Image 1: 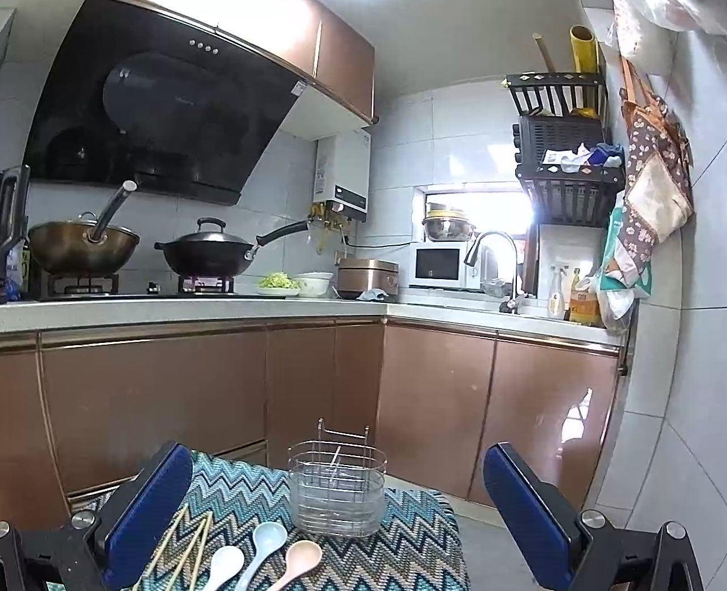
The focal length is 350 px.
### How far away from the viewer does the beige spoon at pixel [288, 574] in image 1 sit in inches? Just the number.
13.0

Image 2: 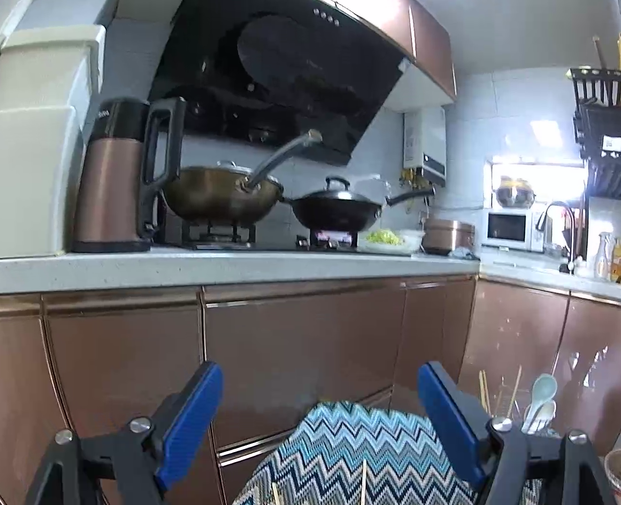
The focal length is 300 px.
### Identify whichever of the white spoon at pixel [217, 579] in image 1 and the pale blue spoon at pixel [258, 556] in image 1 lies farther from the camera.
pale blue spoon

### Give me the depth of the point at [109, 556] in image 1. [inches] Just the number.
1.8

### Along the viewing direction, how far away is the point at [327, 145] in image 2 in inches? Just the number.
47.4

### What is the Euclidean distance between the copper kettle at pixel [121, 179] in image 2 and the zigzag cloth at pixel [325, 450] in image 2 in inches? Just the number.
22.7

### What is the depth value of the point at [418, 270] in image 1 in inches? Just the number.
74.3

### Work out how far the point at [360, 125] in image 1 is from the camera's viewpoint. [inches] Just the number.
60.5

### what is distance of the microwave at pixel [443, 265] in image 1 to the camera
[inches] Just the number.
70.7

